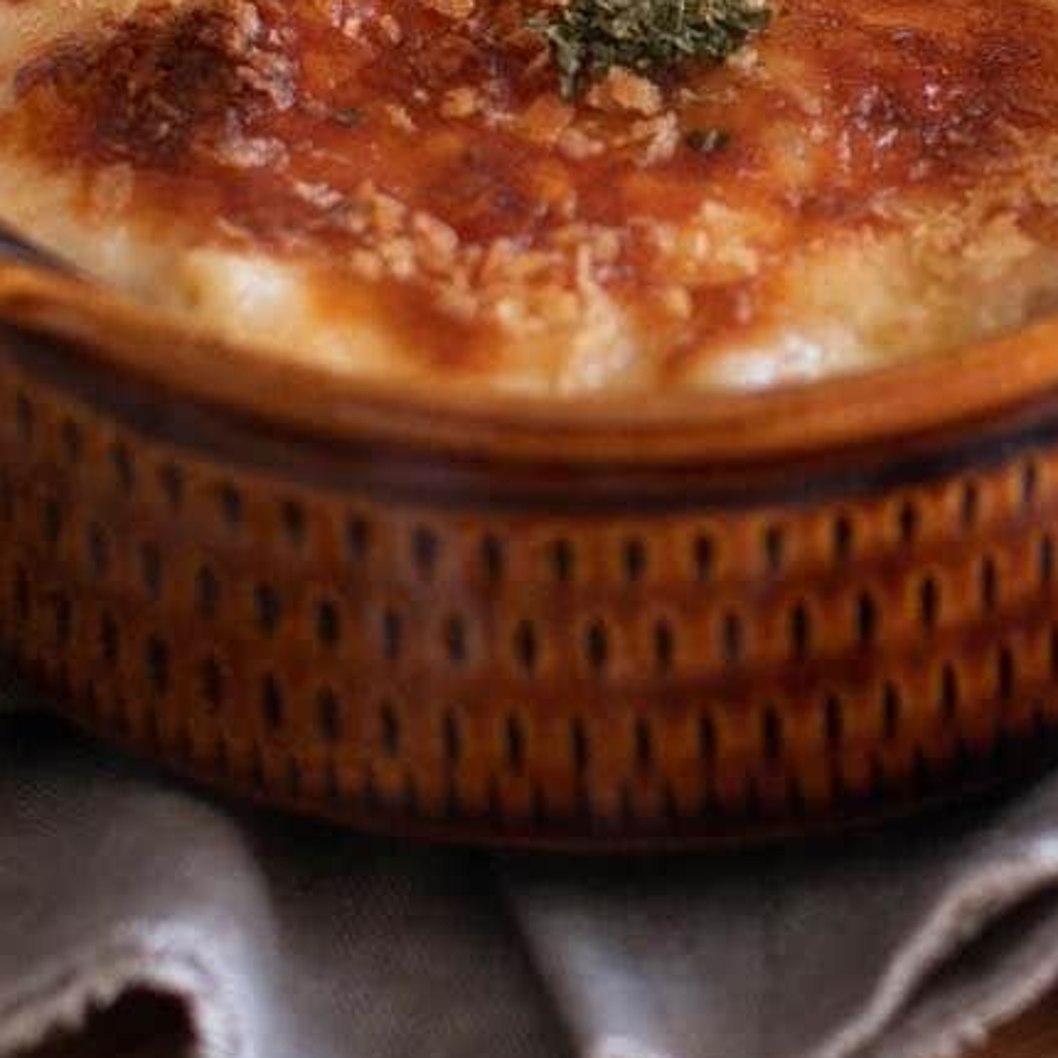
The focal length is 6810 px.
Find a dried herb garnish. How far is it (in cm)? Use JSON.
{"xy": [650, 25], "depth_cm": 62.4}
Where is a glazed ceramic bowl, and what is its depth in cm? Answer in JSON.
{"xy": [586, 513], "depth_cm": 56.7}
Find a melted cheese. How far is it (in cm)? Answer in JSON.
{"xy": [631, 210], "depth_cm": 60.6}
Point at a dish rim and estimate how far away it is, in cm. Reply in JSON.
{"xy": [478, 404], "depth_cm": 56.1}
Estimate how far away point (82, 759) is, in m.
0.606
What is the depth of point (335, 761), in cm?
58.8
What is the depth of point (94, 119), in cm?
61.7
